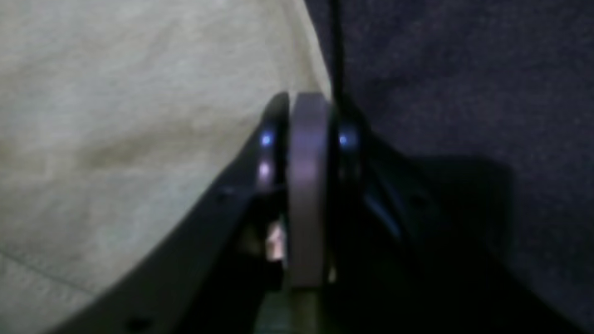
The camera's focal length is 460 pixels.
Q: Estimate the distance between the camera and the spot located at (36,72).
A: The spot located at (36,72) appears at a camera distance of 5.9 inches.
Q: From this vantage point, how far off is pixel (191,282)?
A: From the lens, pixel (191,282) is about 2.6 inches away.
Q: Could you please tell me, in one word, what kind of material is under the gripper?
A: Fabric
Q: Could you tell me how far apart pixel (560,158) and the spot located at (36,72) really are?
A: A straight line from pixel (560,158) to the spot located at (36,72) would be 6.2 inches long.
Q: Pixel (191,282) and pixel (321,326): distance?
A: The real-world distance between pixel (191,282) and pixel (321,326) is approximately 1.9 inches.
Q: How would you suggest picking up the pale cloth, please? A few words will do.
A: Pinch a fold gently
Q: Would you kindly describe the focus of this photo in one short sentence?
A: The gripper in the foreground is blurry, while the fabric behind it is somewhat clearer.
